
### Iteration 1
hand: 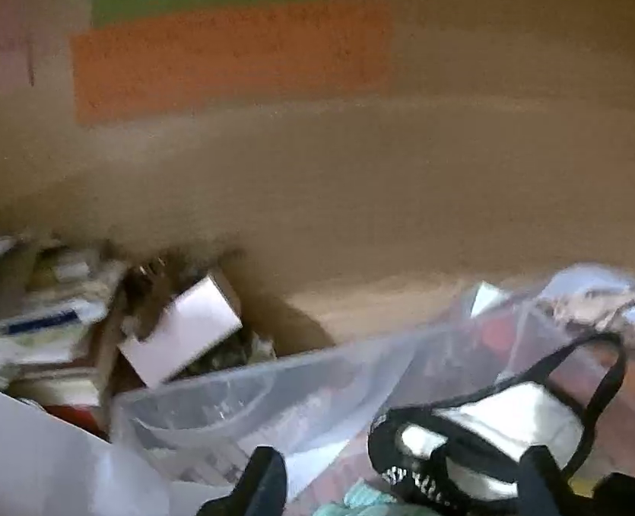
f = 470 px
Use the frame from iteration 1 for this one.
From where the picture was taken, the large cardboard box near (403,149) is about 32.2 cm away.

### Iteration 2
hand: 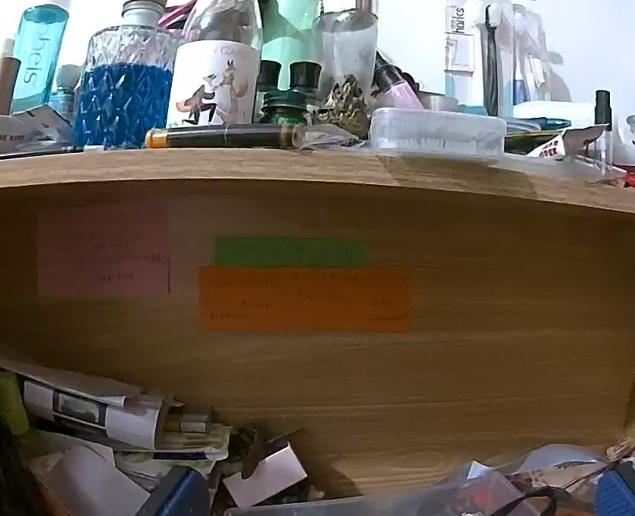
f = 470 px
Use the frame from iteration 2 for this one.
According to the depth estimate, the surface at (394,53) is 45.1 cm from the camera.
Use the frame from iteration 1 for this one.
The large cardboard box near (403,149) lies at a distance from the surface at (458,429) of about 19.3 cm.
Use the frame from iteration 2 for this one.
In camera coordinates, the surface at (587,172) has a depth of 24.7 cm.
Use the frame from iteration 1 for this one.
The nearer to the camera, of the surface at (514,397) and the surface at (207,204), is the surface at (514,397).
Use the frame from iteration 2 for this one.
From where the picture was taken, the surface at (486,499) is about 38.9 cm away.
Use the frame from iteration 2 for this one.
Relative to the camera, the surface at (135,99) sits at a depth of 24.9 cm.
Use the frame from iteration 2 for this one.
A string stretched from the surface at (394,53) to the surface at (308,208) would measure 18.6 cm.
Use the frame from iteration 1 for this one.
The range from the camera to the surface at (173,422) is 25.1 cm.
